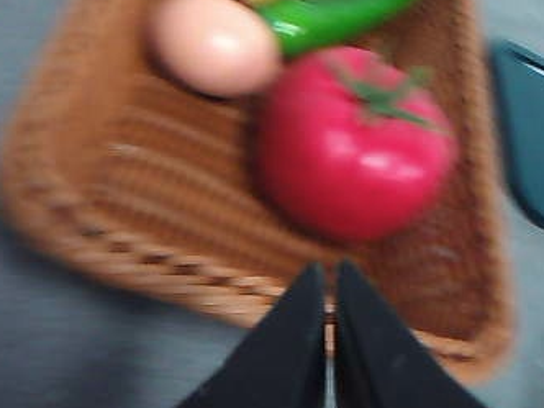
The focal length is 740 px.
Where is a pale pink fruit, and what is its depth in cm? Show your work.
Location: (213, 40)
Edges: (190, 87), (236, 3)
Apparent size = √((236 - 190)² + (87 - 3)²) = 96 px
Physical size ≈ 4.3 cm
Distance = focal length · physical size / apparent size = 740 · 4.3 / 96 = 33.1 cm
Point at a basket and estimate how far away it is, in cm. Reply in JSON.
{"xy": [89, 156], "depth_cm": 28.8}
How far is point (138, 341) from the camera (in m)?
0.273
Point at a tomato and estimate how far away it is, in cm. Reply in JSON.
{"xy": [353, 143], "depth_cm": 28.9}
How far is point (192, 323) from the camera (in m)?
0.288
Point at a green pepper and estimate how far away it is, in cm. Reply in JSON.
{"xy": [359, 2], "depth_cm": 41.1}
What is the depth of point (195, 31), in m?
0.323
